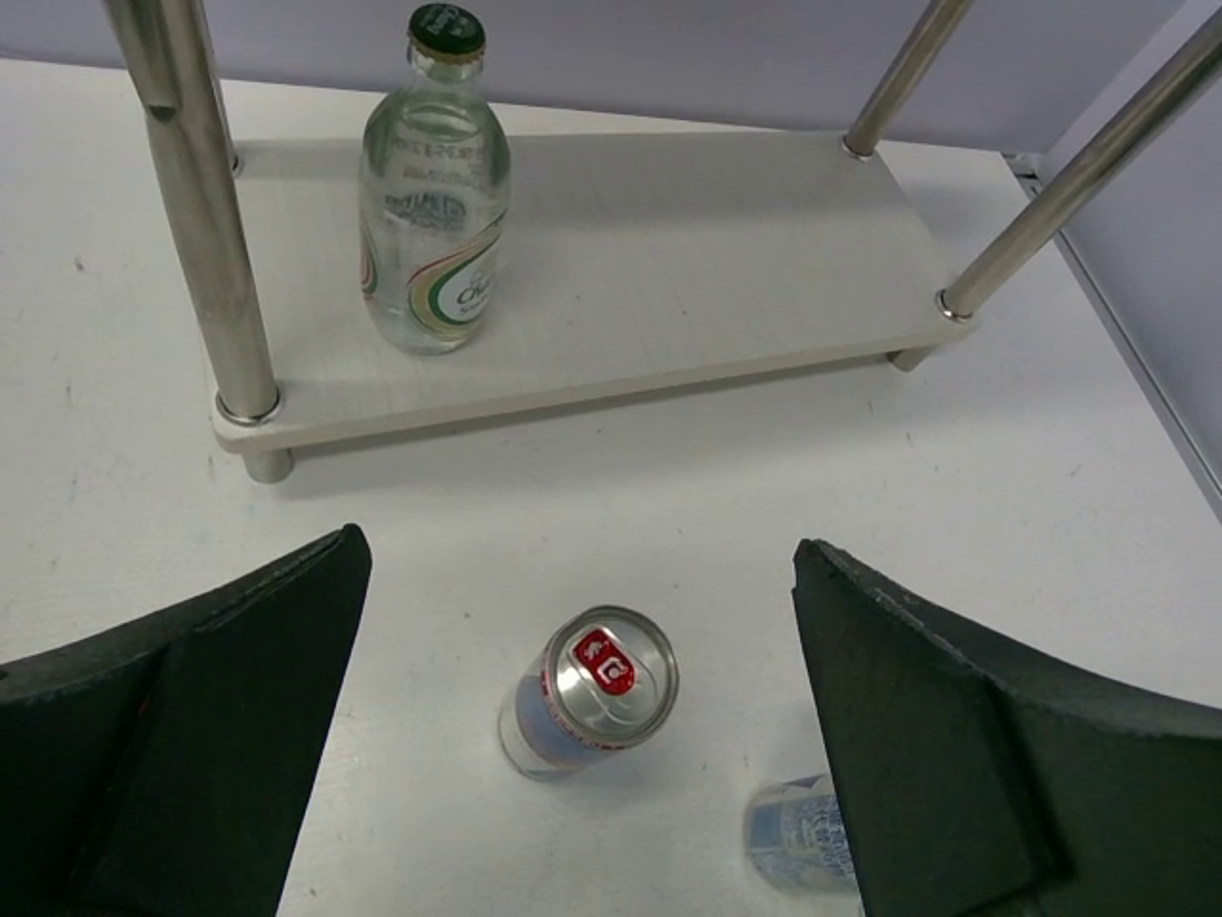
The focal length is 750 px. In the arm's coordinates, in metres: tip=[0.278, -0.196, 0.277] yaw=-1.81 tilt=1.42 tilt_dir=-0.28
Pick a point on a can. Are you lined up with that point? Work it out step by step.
Can: pixel (600, 688)
Where the gripper would land if lowered straight down: (443, 759)
Offset right in the image ≈ 0.042 m
Offset up in the image ≈ 0.007 m
Image right, in the arm's axes = (cos(yaw), sin(yaw)) = (cos(-1.81), sin(-1.81)) = (-0.237, -0.972)
Image up, in the arm's axes = (-sin(yaw), cos(yaw)) = (0.972, -0.237)
Move = offset right × image right + offset up × image up = 0.042 × (-0.237, -0.972) + 0.007 × (0.972, -0.237) = (-0.003, -0.042) m
New position = tip + move = (0.278, -0.196) + (-0.003, -0.042) = (0.275, -0.238) m
Distance to move = √((-0.003)² + (-0.042)²) = 0.042 m
Lined up (within 0.02 m)? 0.042 ≥ 0.02, so no
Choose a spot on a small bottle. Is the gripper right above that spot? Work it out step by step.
Small bottle: pixel (434, 148)
Where the gripper would land if lowered straight down: (443, 759)
Offset right in the image ≈ -0.048 m
Offset up in the image ≈ 0.195 m
Image right, in the arm's axes = (cos(yaw), sin(yaw)) = (cos(-1.81), sin(-1.81)) = (-0.237, -0.972)
Image up, in the arm's axes = (-sin(yaw), cos(yaw)) = (0.972, -0.237)
Move = offset right × image right + offset up × image up = -0.048 × (-0.237, -0.972) + 0.195 × (0.972, -0.237) = (0.201, 0.000) m
New position = tip + move = (0.278, -0.196) + (0.201, 0.000) = (0.479, -0.196) m
Distance to move = √(0.201² + 0.000²) = 0.201 m
Lined up (within 0.02 m)? 0.201 ≥ 0.02, so no
